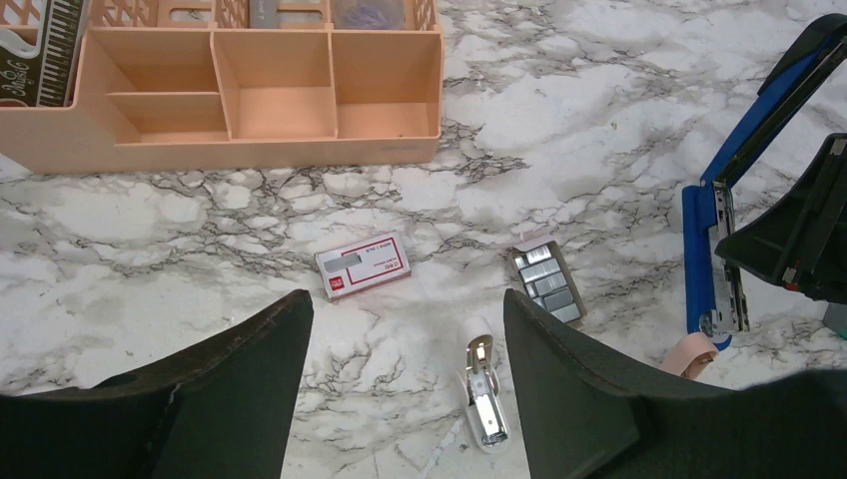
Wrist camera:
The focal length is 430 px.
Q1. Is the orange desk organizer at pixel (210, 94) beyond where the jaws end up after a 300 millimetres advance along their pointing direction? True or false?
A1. false

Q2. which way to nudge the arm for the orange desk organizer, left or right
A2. left

